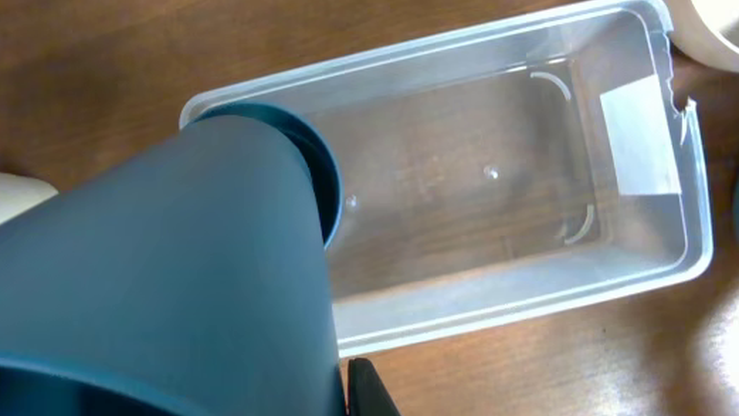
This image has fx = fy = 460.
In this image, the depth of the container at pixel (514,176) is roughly 0.40m.
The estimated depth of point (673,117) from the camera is 0.30m.
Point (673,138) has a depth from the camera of 0.31m.
